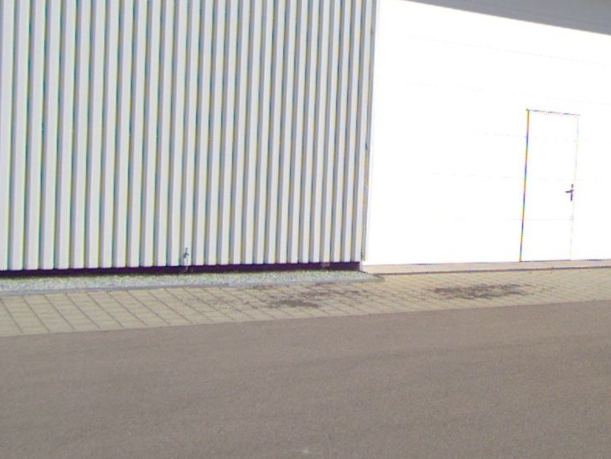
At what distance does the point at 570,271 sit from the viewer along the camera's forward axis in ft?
37.2

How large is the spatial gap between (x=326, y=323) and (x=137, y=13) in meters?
3.93

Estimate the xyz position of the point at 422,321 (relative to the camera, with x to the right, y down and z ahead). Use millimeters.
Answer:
(1106, 832, 7746)

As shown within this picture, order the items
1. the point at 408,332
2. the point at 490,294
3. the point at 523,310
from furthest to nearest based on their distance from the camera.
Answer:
the point at 490,294 > the point at 523,310 > the point at 408,332

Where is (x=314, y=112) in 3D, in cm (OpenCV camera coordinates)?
(12, -137, 1009)

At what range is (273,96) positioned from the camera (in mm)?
9826

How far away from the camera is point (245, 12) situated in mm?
9590

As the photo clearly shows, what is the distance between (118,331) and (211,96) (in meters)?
3.49

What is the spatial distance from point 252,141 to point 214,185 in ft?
2.20

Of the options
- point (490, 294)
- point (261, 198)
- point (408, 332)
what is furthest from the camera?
point (261, 198)

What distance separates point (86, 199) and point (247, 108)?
207 cm

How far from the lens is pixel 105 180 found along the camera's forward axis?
29.7 ft

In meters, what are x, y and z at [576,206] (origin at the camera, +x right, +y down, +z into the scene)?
(4.40, -0.34, 13.09)

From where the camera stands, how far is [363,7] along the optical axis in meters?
10.3

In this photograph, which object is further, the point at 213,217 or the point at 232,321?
the point at 213,217

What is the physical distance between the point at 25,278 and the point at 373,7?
511cm

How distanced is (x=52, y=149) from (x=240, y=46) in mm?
2367

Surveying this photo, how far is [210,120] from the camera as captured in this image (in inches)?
375

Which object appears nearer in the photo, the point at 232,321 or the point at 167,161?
the point at 232,321

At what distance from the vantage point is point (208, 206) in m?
9.60

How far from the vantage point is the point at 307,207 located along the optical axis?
1020 centimetres

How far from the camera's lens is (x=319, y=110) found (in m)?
10.1
